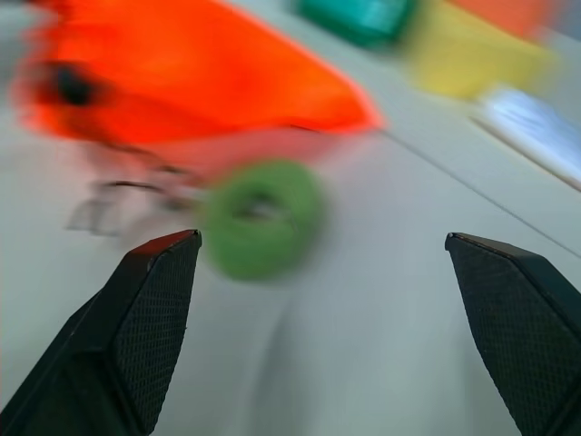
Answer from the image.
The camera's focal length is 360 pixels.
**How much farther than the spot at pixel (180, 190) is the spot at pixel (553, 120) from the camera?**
~9.1 cm

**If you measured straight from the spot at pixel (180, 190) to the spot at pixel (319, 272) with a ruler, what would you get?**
~8.0 cm

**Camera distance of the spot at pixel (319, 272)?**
~17.1 cm

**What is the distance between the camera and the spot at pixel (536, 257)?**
~7.4 cm

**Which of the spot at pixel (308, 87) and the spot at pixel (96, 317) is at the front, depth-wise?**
the spot at pixel (96, 317)

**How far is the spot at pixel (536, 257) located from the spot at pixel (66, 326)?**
~9.1 cm

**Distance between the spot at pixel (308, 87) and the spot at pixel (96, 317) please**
~22.3 cm

